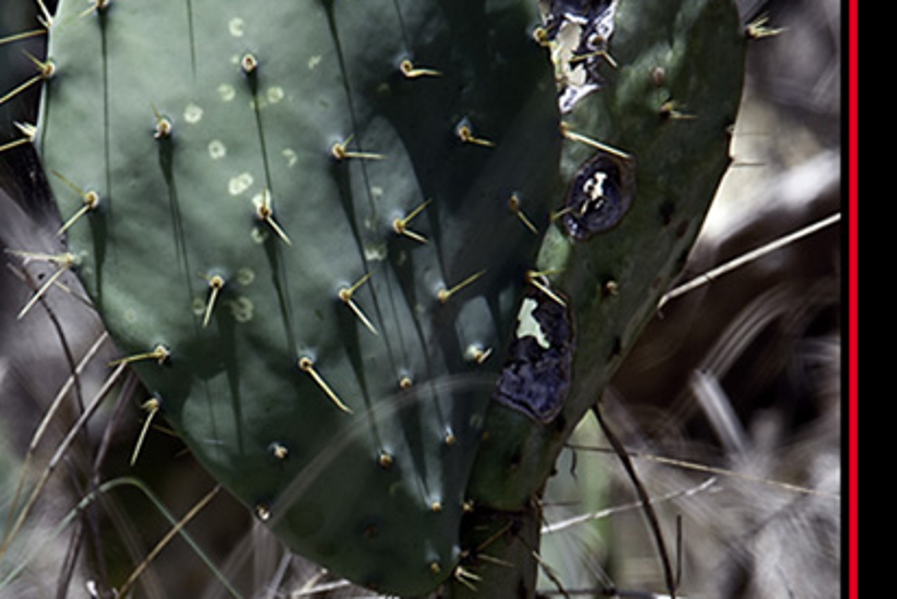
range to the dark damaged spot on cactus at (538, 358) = 657 millimetres
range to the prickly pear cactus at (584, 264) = 658 millimetres
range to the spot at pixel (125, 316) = 609 millimetres
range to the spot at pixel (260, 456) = 607 millimetres
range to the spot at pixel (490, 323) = 625 millimetres
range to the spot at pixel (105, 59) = 606 millimetres
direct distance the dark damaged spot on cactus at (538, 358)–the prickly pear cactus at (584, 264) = 30 millimetres
